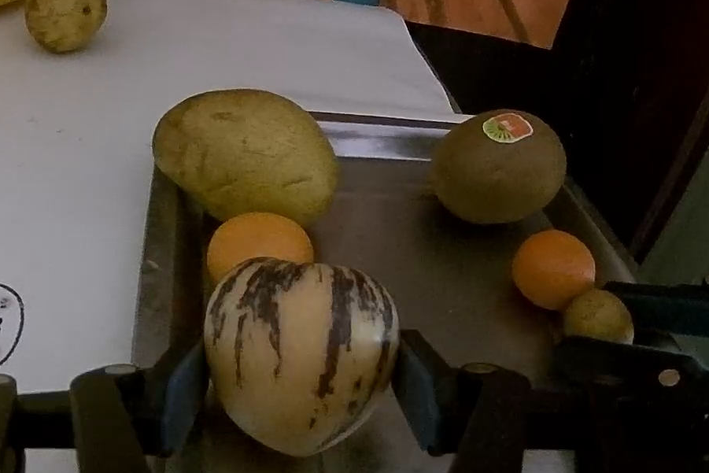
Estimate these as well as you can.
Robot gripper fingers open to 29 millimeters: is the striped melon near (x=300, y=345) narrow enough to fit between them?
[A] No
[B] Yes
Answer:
A
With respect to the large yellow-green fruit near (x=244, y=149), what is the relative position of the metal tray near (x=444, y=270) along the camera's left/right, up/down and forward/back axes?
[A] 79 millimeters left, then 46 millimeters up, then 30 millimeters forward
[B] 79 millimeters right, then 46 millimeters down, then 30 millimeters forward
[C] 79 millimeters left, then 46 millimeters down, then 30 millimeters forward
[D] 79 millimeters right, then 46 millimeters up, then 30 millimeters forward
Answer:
B
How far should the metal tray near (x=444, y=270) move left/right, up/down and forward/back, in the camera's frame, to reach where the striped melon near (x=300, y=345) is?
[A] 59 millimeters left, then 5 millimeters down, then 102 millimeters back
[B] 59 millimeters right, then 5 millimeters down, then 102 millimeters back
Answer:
A
